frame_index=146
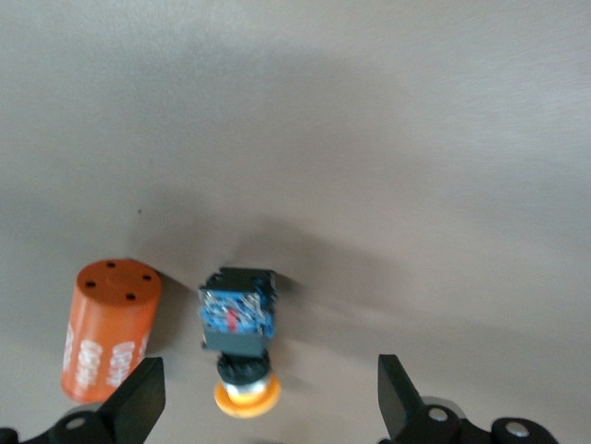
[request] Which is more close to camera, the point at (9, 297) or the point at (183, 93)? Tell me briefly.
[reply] The point at (183, 93).
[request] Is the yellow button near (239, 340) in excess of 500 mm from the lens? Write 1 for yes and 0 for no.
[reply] 0
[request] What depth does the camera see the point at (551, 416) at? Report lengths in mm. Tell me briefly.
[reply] 199 mm or so.
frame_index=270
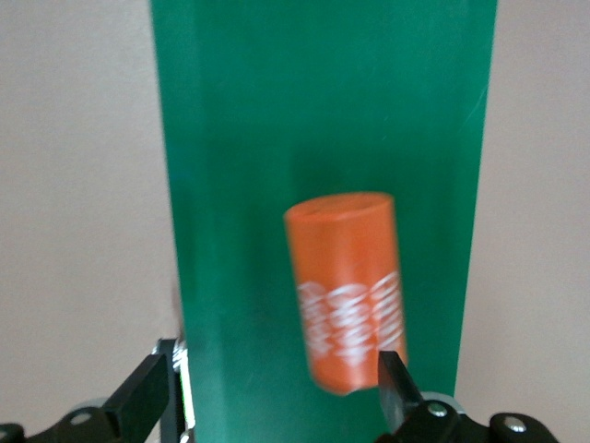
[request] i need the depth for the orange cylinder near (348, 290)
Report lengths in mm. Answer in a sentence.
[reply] It's 157 mm away.
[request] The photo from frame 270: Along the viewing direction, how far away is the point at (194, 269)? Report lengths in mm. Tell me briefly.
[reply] Roughly 172 mm from the viewpoint.
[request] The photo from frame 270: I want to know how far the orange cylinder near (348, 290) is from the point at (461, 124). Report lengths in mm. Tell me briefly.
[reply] 95 mm
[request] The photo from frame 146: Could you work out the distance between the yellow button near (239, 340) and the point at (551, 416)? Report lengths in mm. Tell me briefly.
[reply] About 176 mm, straight-line.
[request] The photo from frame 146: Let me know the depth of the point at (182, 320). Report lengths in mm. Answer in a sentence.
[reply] It's about 237 mm away.
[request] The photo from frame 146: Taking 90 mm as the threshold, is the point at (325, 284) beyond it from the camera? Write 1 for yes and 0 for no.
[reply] 1
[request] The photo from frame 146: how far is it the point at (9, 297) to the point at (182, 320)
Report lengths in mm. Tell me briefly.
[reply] About 138 mm.
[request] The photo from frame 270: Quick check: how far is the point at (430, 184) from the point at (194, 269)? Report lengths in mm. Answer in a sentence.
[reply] My estimate is 121 mm.
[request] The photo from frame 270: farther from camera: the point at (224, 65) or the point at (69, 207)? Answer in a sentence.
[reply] That's the point at (69, 207).
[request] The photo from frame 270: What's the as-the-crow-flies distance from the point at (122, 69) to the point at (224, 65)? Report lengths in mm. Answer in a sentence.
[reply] The distance is about 96 mm.
